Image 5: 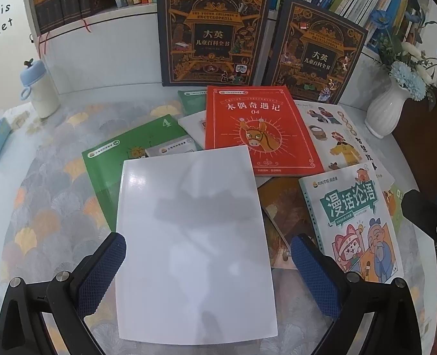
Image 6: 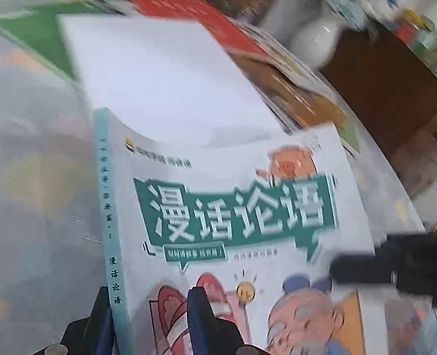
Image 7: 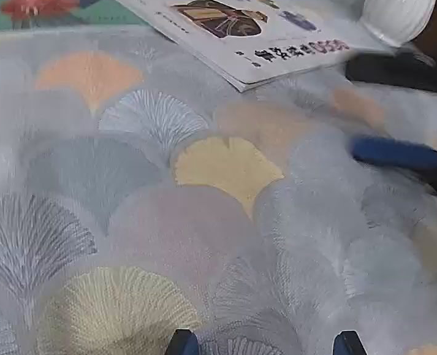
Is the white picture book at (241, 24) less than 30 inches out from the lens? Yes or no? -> Yes.
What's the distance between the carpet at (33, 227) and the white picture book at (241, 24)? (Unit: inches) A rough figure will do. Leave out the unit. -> 10
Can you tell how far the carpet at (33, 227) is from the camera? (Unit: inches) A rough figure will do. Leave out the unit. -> 5
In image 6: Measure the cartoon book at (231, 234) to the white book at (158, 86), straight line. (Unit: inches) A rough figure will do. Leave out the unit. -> 5
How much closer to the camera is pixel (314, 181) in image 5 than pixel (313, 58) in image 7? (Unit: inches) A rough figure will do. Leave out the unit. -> 3
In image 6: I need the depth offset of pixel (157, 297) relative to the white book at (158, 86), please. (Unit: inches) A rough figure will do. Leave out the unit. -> -5
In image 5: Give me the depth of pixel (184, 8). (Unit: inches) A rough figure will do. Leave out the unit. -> 10
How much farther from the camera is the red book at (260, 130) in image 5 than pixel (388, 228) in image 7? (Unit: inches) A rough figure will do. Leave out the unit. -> 4
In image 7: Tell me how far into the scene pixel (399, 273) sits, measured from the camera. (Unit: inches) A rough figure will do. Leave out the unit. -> 7
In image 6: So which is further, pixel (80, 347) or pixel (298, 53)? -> pixel (298, 53)
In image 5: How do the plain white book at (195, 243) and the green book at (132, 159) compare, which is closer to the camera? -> plain white book
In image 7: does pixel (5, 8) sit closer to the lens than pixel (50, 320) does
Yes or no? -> No.
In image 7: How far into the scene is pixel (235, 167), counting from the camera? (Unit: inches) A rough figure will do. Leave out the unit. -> 7
